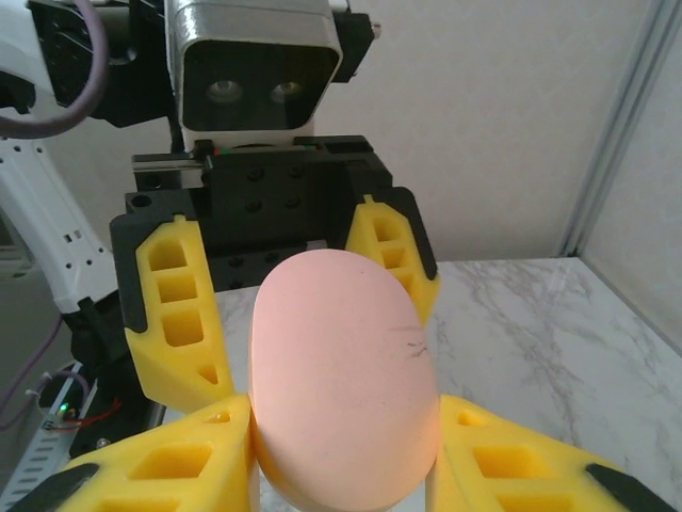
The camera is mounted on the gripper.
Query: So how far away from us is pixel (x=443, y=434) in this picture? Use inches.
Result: Approximately 3 in.
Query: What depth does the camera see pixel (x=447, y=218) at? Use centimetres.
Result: Depth: 81 cm.
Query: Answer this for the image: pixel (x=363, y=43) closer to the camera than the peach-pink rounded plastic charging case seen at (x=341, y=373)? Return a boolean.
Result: false
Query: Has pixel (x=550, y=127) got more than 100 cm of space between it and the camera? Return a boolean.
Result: false
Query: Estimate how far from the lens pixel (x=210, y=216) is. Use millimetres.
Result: Maybe 163 mm.
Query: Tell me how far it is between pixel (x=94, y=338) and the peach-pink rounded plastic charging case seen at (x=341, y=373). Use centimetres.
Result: It comes to 43 cm.
